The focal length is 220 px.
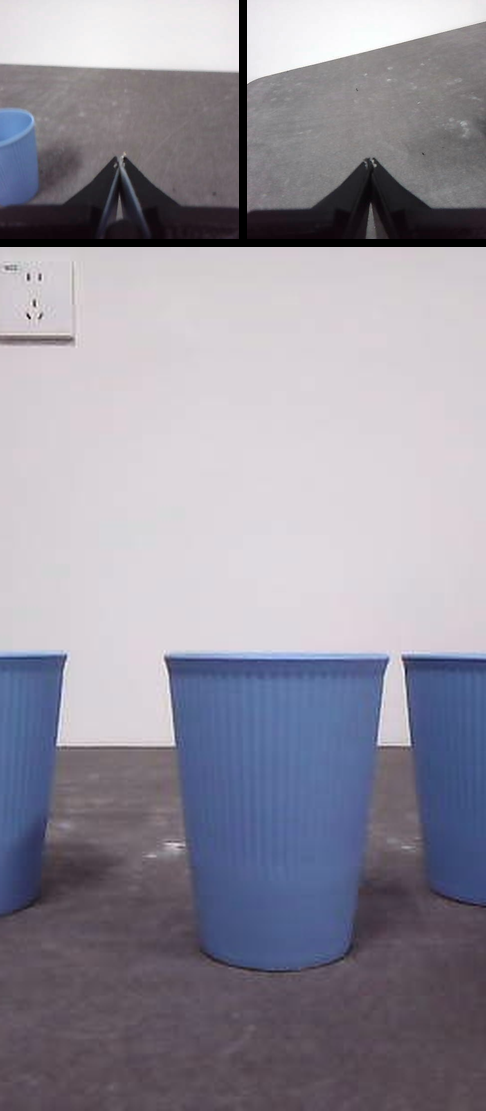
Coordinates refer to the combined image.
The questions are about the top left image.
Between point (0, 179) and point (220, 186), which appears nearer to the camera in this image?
point (0, 179)

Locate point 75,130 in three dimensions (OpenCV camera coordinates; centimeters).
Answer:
(-8.7, 2.1, 43.7)

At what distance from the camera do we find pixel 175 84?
0.62 meters

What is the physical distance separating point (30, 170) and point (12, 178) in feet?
0.07

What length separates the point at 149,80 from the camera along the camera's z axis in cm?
66.2

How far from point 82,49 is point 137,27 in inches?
7.48

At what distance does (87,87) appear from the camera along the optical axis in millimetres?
620

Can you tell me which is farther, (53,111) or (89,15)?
(89,15)

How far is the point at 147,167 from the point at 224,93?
341 millimetres

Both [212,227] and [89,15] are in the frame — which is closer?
[212,227]

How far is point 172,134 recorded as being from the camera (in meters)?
0.42

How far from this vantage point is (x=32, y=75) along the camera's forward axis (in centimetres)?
70.9

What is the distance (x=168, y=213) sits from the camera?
0.06 m

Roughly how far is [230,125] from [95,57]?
1.551 feet

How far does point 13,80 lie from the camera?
671 millimetres

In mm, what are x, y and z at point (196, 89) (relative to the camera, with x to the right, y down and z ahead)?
(201, -77, 587)

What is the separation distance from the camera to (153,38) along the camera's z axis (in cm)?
68.2

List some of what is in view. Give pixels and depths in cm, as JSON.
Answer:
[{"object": "cup", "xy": [0, 153], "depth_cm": 23.3}]
